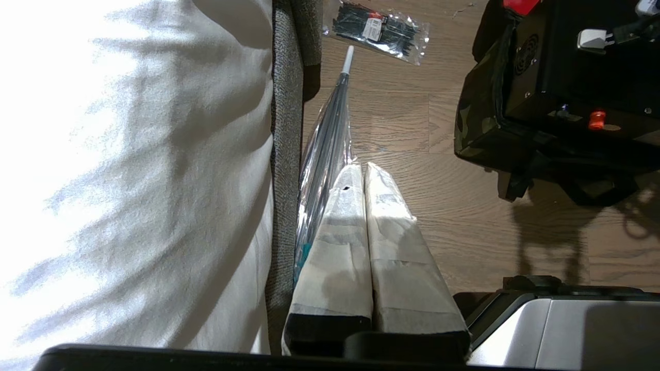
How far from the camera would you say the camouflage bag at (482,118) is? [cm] 59.9 cm
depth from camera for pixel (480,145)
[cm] 63.5 cm
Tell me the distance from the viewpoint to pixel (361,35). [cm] 74.9 cm
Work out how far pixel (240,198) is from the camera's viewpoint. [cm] 25.5 cm
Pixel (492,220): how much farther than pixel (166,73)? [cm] 51.8 cm
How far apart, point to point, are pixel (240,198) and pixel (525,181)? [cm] 58.9 cm
